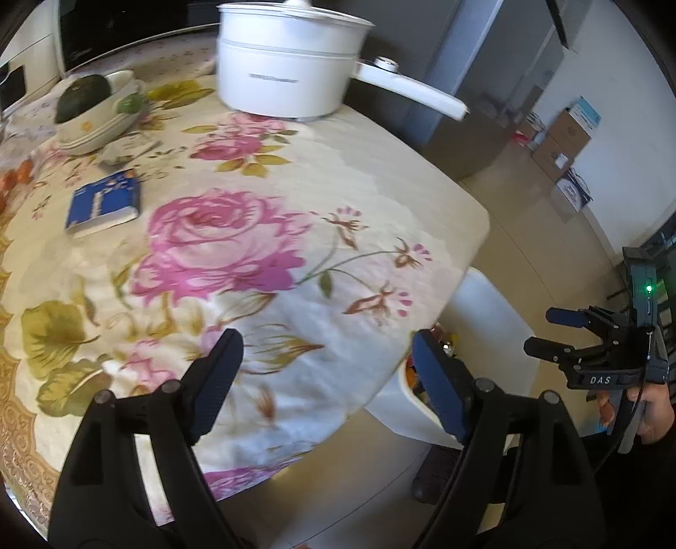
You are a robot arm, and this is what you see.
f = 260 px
Distance from camera: which is greater, pixel (430,362) or pixel (165,224)?
A: pixel (165,224) B: pixel (430,362)
Answer: A
how about pixel (375,329), is it farther than 30cm from the camera
A: No B: Yes
Answer: A
Which has the larger depth value, pixel (332,329) or pixel (175,395)?
A: pixel (332,329) B: pixel (175,395)
Answer: A
How far apart, point to point, are pixel (175,395) and pixel (165,224)?
A: 36.5cm B: 66.9cm C: 19.9cm
Answer: C
Distance of pixel (281,192) from the lens?
A: 26.2cm B: 13.8cm
Answer: A
